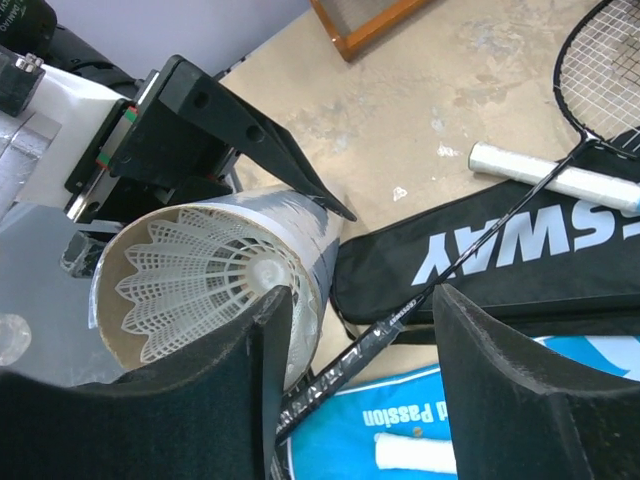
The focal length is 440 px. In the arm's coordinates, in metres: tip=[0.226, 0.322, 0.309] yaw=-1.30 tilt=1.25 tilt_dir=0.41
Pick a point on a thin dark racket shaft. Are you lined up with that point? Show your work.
Thin dark racket shaft: at (378, 337)
Going straight down, the gripper lands at: (487, 354)
Offset right in the image ≈ -0.092 m
Offset up in the image ≈ 0.016 m
Image right, in the arm's axes = (cos(yaw), sin(yaw)) = (cos(-1.30), sin(-1.30)) = (0.267, -0.964)
Image up, in the arm's axes = (-sin(yaw), cos(yaw)) = (0.964, 0.267)
Move = offset right · image right + offset up · image up = -0.092 · (0.267, -0.964) + 0.016 · (0.964, 0.267) = (-0.009, 0.093) m
New position = tip + move = (0.226, 0.322) + (-0.009, 0.093) = (0.217, 0.415) m
Distance to move = √((-0.009)² + 0.093²) = 0.093 m
Lined up (within 0.02 m)? 0.093 ≥ 0.02, so no
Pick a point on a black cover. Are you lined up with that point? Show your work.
Black cover: at (616, 274)
Going straight down, the gripper lands at: (487, 354)
Offset right in the image ≈ 0.118 m
Offset up in the image ≈ 0.065 m
Image right, in the arm's axes = (cos(yaw), sin(yaw)) = (cos(-1.30), sin(-1.30)) = (0.267, -0.964)
Image up, in the arm's axes = (-sin(yaw), cos(yaw)) = (0.964, 0.267)
Move = offset right · image right + offset up · image up = 0.118 · (0.267, -0.964) + 0.065 · (0.964, 0.267) = (0.094, -0.096) m
New position = tip + move = (0.226, 0.322) + (0.094, -0.096) = (0.320, 0.226) m
Distance to move = √(0.094² + (-0.096)²) = 0.134 m
Lined up (within 0.02 m)? 0.134 ≥ 0.02, so no
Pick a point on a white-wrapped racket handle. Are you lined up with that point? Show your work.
White-wrapped racket handle: at (581, 184)
Going straight down, the gripper lands at: (487, 354)
Offset right in the image ≈ 0.101 m
Offset up in the image ≈ 0.145 m
Image right, in the arm's axes = (cos(yaw), sin(yaw)) = (cos(-1.30), sin(-1.30)) = (0.267, -0.964)
Image up, in the arm's axes = (-sin(yaw), cos(yaw)) = (0.964, 0.267)
Move = offset right · image right + offset up · image up = 0.101 · (0.267, -0.964) + 0.145 · (0.964, 0.267) = (0.167, -0.059) m
New position = tip + move = (0.226, 0.322) + (0.167, -0.059) = (0.393, 0.263) m
Distance to move = √(0.167² + (-0.059)²) = 0.177 m
Lined up (within 0.02 m)? 0.177 ≥ 0.02, so no
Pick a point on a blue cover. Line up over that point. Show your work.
Blue cover: at (395, 405)
Going straight down, the gripper lands at: (487, 354)
Offset right in the image ≈ -0.089 m
Offset up in the image ≈ -0.045 m
Image right, in the arm's axes = (cos(yaw), sin(yaw)) = (cos(-1.30), sin(-1.30)) = (0.267, -0.964)
Image up, in the arm's axes = (-sin(yaw), cos(yaw)) = (0.964, 0.267)
Move = offset right · image right + offset up · image up = -0.089 · (0.267, -0.964) + (-0.045) · (0.964, 0.267) = (-0.067, 0.074) m
New position = tip + move = (0.226, 0.322) + (-0.067, 0.074) = (0.159, 0.396) m
Distance to move = √((-0.067)² + 0.074²) = 0.100 m
Already lined up (within 0.02 m)? 0.100 ≥ 0.02, so no
